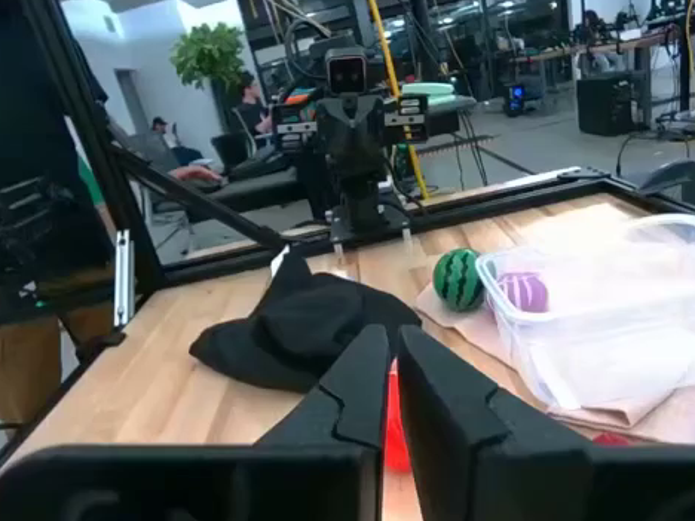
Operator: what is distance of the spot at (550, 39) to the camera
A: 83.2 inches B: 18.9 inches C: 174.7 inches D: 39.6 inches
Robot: C: 174.7 inches
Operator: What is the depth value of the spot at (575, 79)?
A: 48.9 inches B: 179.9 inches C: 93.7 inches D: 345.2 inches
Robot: B: 179.9 inches
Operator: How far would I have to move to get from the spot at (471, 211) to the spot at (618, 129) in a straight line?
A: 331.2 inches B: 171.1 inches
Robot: B: 171.1 inches
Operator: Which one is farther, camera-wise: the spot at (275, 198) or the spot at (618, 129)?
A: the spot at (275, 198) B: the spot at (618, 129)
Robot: B: the spot at (618, 129)
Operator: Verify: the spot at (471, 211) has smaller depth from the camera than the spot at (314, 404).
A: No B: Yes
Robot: A: No
